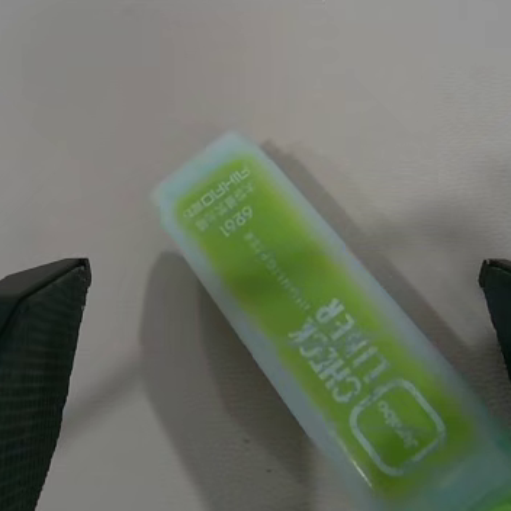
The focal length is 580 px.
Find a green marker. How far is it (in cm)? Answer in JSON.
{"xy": [318, 368], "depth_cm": 9.1}
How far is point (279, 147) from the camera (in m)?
0.124
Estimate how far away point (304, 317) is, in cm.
9.5
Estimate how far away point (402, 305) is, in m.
0.109
